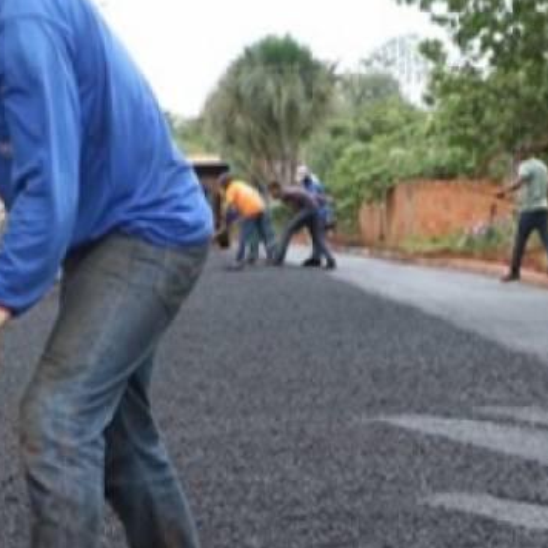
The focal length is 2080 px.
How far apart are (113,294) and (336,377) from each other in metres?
7.03

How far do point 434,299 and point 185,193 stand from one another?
1594cm

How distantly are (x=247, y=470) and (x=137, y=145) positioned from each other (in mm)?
3669

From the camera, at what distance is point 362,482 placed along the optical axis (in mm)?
7535

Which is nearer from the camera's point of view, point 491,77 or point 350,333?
point 350,333

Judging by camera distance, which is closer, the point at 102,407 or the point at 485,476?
the point at 102,407

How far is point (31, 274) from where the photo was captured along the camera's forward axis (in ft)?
13.1

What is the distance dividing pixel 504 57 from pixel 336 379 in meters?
23.6

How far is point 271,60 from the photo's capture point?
6943 cm

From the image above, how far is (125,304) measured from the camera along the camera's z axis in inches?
171

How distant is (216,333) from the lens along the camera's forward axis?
14817 millimetres

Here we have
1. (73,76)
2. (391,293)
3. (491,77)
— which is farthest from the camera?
(491,77)

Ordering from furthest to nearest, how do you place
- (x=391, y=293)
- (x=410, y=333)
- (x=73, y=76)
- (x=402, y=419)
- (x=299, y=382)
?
(x=391, y=293) → (x=410, y=333) → (x=299, y=382) → (x=402, y=419) → (x=73, y=76)

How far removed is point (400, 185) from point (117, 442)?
168ft

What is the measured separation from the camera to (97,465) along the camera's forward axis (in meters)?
4.27

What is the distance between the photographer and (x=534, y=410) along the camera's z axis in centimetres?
987

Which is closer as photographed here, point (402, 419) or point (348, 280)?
point (402, 419)

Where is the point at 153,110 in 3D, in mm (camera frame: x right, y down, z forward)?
(-253, -344, 4398)

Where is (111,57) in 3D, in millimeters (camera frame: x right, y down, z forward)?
(-327, -436, 4235)

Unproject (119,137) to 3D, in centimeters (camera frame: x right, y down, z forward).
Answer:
(-32, -28, 429)

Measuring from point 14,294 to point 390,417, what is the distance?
5.61 metres

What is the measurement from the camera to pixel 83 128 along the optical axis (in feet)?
14.1

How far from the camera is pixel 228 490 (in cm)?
739
